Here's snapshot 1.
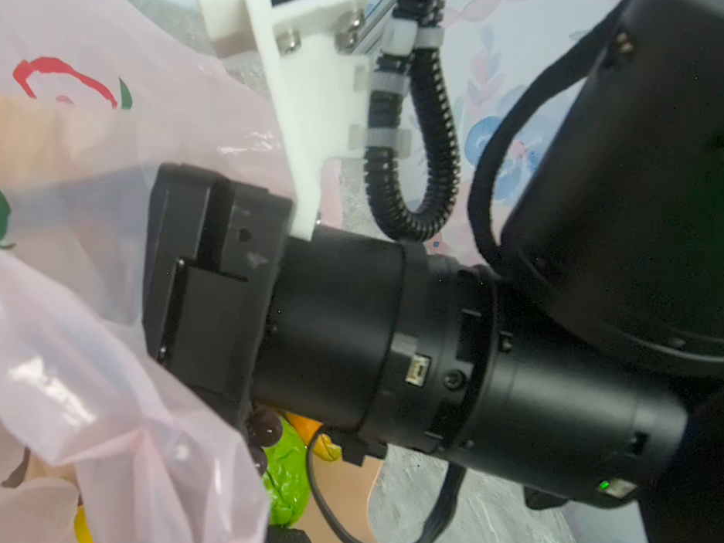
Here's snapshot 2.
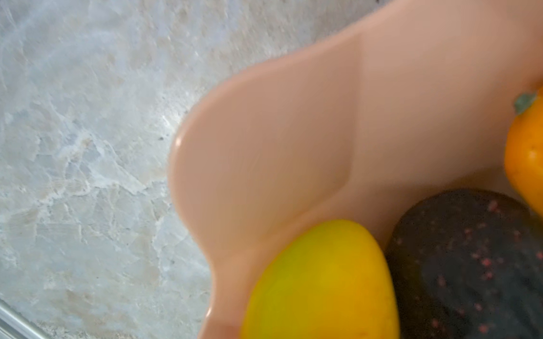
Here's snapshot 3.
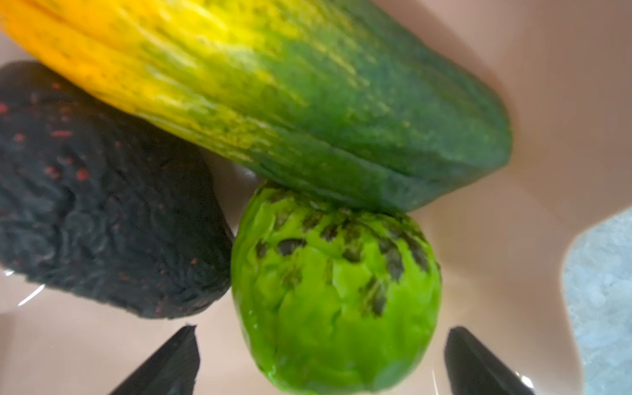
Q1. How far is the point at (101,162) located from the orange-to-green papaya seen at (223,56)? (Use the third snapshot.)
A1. approximately 40 mm

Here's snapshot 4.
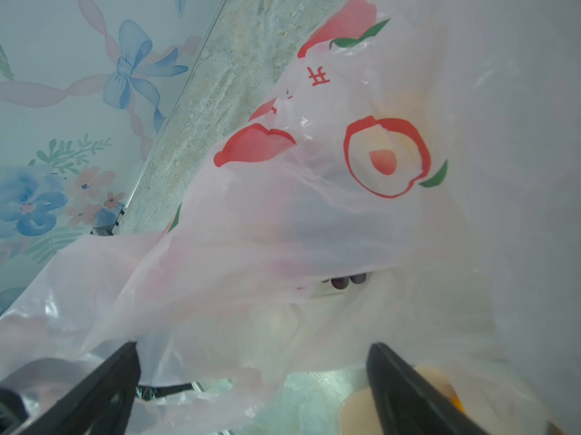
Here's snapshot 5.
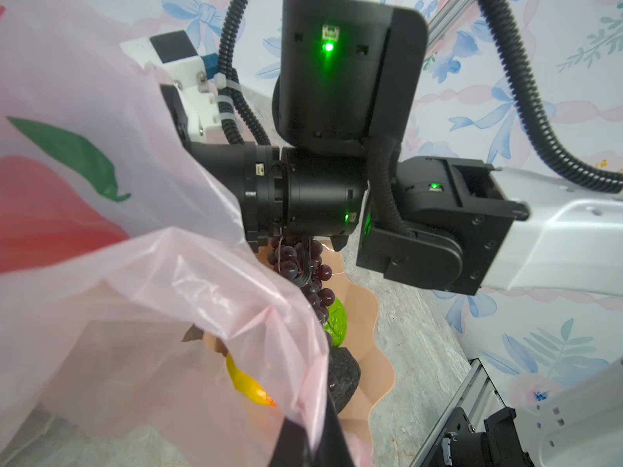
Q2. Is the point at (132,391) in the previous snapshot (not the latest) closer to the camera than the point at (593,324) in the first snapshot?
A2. yes

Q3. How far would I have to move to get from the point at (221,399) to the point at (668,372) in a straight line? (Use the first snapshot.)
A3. approximately 105 mm

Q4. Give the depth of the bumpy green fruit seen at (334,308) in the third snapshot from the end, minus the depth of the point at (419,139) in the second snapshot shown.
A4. -24 mm

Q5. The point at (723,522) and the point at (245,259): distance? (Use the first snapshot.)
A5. approximately 125 mm

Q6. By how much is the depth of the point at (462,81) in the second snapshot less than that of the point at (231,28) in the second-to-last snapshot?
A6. 345 mm

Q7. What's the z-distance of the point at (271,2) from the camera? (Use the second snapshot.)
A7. approximately 125 mm

